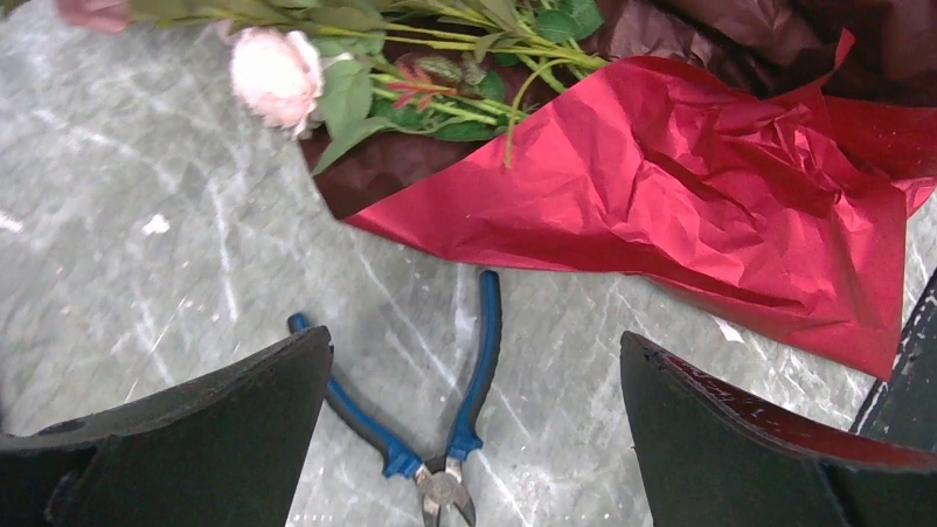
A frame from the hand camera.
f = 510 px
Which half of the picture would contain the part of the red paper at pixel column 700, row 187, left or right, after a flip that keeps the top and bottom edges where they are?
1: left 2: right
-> 1: left
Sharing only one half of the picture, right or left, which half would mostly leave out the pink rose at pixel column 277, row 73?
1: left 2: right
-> 2: right
